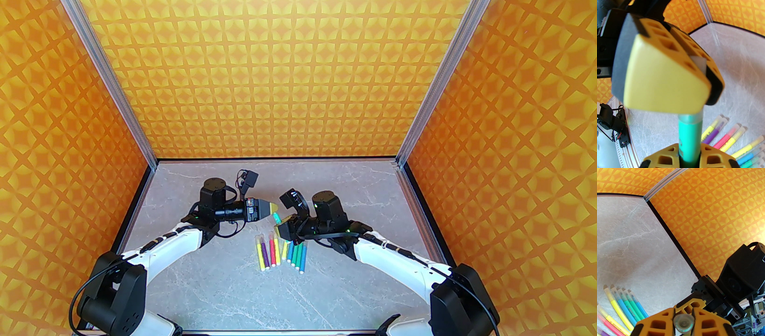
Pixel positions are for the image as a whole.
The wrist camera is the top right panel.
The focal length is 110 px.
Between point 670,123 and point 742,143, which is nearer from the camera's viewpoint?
point 742,143

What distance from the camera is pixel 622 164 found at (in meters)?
0.290

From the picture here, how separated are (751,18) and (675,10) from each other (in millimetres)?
436

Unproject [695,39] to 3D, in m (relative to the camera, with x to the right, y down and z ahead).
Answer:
(0.078, -0.245, 0.564)

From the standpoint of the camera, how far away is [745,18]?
1.325ft

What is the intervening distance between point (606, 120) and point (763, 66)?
0.584 meters

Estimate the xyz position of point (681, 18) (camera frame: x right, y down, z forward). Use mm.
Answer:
(-3, -414, 607)

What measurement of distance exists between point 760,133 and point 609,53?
308mm

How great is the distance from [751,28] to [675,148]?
0.606 metres

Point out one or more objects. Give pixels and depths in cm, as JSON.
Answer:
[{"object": "green pen", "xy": [689, 136], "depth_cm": 5.7}]

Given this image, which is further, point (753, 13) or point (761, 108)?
point (753, 13)

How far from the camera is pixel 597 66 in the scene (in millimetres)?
74

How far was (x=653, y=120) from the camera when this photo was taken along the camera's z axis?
0.359m

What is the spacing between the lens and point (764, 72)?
0.273 metres

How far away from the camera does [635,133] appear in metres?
0.358

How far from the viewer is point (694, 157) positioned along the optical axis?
0.205ft

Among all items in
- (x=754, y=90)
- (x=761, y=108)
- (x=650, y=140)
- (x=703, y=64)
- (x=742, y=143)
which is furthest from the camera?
(x=650, y=140)

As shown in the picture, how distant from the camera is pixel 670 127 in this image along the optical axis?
31.4 cm
